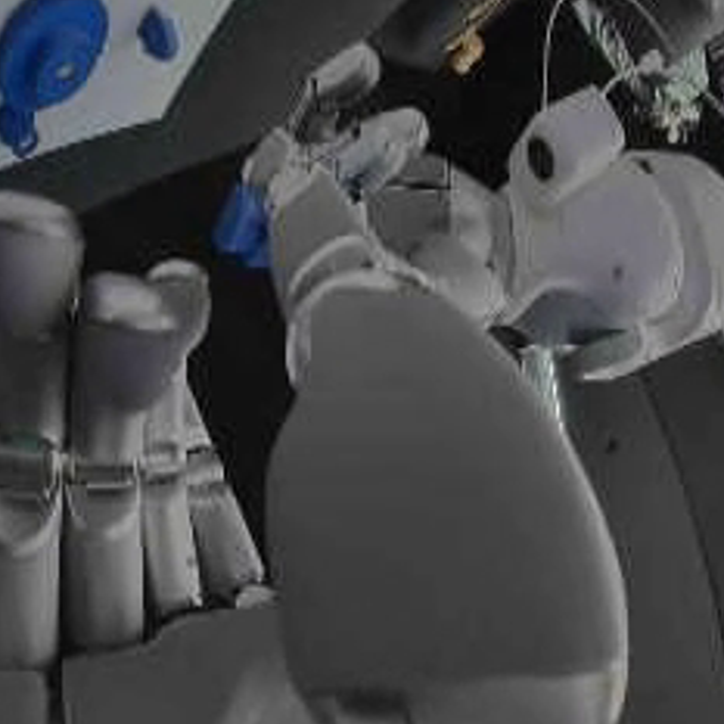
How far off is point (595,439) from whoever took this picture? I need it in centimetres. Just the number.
241.0
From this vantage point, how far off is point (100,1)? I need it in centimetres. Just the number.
13.8
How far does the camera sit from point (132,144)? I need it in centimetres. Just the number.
30.9
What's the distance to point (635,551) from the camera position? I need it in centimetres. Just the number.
189.1
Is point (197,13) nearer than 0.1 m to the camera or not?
No.
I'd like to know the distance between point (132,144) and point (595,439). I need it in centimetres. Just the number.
271.2
